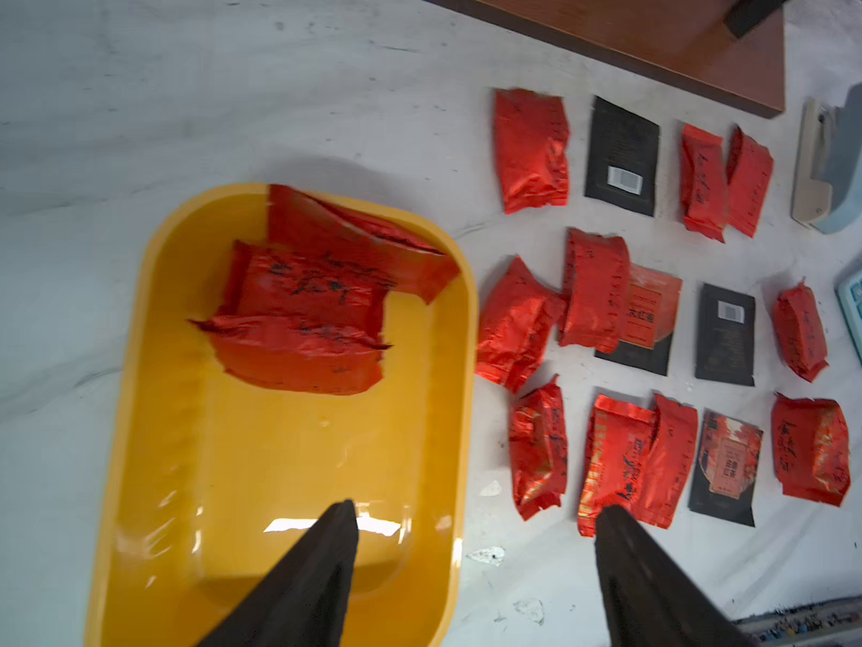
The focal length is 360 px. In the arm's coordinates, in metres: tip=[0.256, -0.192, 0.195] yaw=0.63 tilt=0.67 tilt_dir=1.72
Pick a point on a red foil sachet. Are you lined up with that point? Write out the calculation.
Red foil sachet: pixel (538, 441)
Where the gripper would land, going straight down: (397, 423)
Gap right in the picture: about 0.098 m
Gap up in the picture: about -0.013 m
Picture right, in the arm's axes = (cos(yaw), sin(yaw)) = (cos(0.63), sin(0.63)) = (0.808, 0.589)
Picture up, in the arm's axes = (-sin(yaw), cos(yaw)) = (-0.589, 0.808)
Move = gap right * picture right + gap up * picture up = 0.098 * (0.808, 0.589) + (-0.013) * (-0.589, 0.808) = (0.087, 0.047) m
Target = tip + move = (0.256, -0.192) + (0.087, 0.047) = (0.343, -0.145) m
Distance to move = sqrt(0.087^2 + 0.047^2) = 0.099 m
Lined up (within 0.02 m)? 0.099 >= 0.02, so no
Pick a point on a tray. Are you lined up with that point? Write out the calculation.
Tray: pixel (233, 461)
Where the gripper would land, going straight down: (397, 423)
Gap right in the picture: about -0.100 m
Gap up in the picture: about -0.017 m
Picture right, in the arm's axes = (cos(yaw), sin(yaw)) = (cos(0.63), sin(0.63)) = (0.808, 0.589)
Picture up, in the arm's axes = (-sin(yaw), cos(yaw)) = (-0.589, 0.808)
Move = gap right * picture right + gap up * picture up = -0.100 * (0.808, 0.589) + (-0.017) * (-0.589, 0.808) = (-0.071, -0.073) m
Target = tip + move = (0.256, -0.192) + (-0.071, -0.073) = (0.185, -0.265) m
Distance to move = sqrt((-0.071)^2 + (-0.073)^2) = 0.102 m
Lined up (within 0.02 m)? 0.102 >= 0.02, so no
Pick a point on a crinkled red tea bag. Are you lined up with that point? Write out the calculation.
Crinkled red tea bag: pixel (530, 126)
Where the gripper would land, going straight down: (397, 423)
Gap right in the picture: about 0.091 m
Gap up in the picture: about 0.208 m
Picture right, in the arm's axes = (cos(yaw), sin(yaw)) = (cos(0.63), sin(0.63)) = (0.808, 0.589)
Picture up, in the arm's axes = (-sin(yaw), cos(yaw)) = (-0.589, 0.808)
Move = gap right * picture right + gap up * picture up = 0.091 * (0.808, 0.589) + 0.208 * (-0.589, 0.808) = (-0.049, 0.222) m
Target = tip + move = (0.256, -0.192) + (-0.049, 0.222) = (0.207, 0.030) m
Distance to move = sqrt((-0.049)^2 + 0.222^2) = 0.227 m
Lined up (within 0.02 m)? 0.227 >= 0.02, so no
